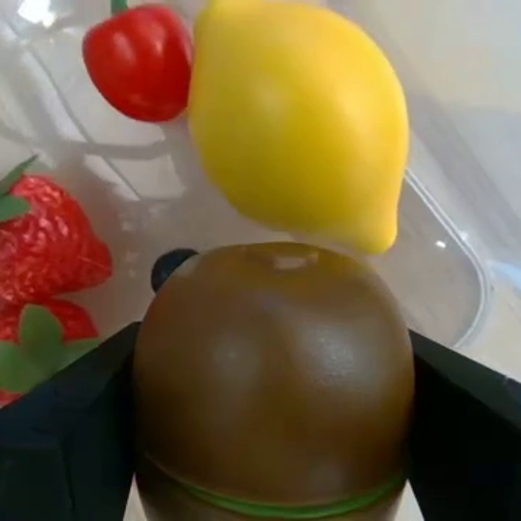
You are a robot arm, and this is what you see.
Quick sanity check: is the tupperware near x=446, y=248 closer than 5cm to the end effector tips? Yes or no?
No
